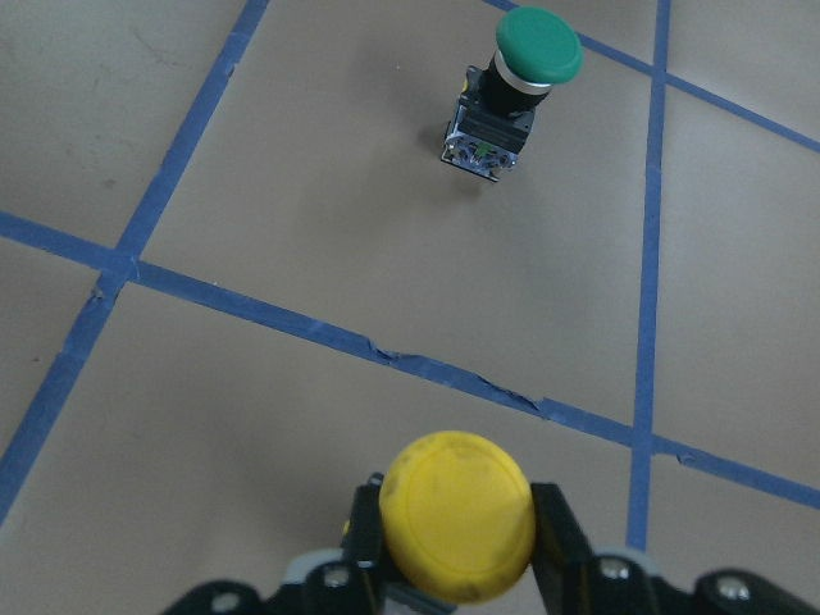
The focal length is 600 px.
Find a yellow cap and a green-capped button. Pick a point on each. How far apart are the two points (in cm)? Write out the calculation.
Yellow cap: pixel (454, 499), depth ≈ 14.4 cm
Green-capped button: pixel (540, 45), depth ≈ 24.2 cm
Offset across the image ≈ 15.8 cm
Depth offset = 24.2 - 14.4 = 9.8 cm
Straight-line distance = sqrt(offset across the image^2 + depth offset^2) = sqrt(15.8^2 + 9.8^2) = 18.6 cm
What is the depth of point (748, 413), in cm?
29.6
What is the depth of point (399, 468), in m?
0.149
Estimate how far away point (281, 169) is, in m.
0.276
